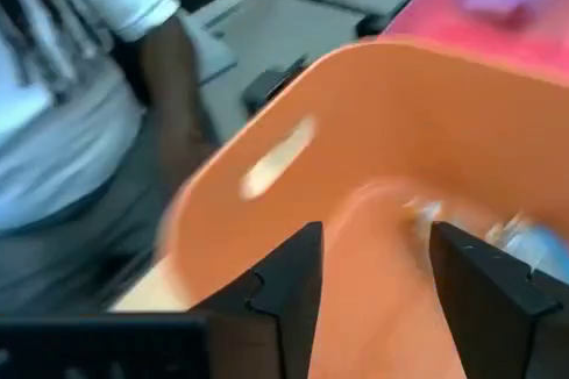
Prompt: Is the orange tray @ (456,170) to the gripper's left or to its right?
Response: Right.

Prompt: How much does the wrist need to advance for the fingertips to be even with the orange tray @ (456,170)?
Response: 0.152 meters.

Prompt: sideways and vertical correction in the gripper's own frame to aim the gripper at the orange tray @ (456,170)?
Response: 0.071 meters to the right, 0.036 meters down.

